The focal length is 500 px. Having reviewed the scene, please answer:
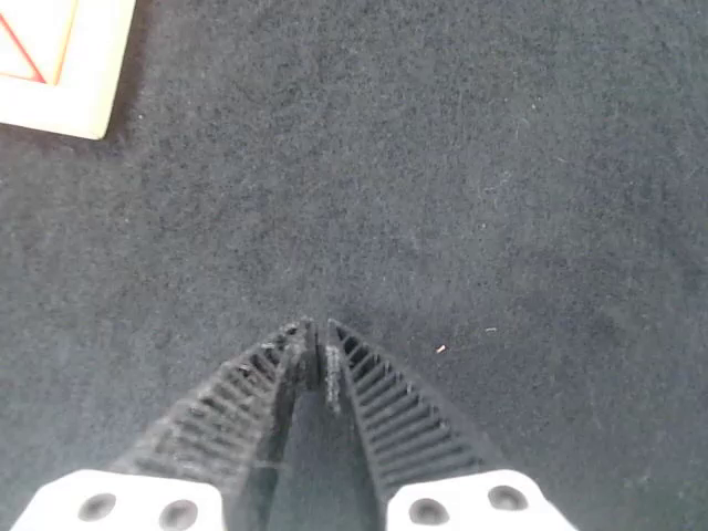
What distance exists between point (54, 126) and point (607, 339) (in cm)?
15.7

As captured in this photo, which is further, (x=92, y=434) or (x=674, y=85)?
(x=674, y=85)

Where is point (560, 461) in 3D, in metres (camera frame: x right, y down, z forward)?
(0.058, 0.056, 0.137)

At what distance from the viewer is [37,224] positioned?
0.428ft

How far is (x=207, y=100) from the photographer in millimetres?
136

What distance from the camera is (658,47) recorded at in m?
0.148

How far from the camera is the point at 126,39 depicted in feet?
0.443

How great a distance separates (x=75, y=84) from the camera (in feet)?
0.423

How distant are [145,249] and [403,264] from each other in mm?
68

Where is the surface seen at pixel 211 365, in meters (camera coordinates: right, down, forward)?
(-0.035, 0.028, 0.131)

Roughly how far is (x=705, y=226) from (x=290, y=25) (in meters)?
0.131

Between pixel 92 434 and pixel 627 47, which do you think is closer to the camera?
pixel 92 434

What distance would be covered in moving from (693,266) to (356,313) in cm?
9.7

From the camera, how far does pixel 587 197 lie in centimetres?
14.2

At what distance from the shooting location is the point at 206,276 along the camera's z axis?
13.2 centimetres

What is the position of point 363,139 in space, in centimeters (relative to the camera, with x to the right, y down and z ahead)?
(0.4, -3.2, 13.8)

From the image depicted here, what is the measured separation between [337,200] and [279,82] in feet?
0.119

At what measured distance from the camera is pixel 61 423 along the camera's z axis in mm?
127

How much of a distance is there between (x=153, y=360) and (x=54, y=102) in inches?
2.75

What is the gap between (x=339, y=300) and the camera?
13.5 centimetres
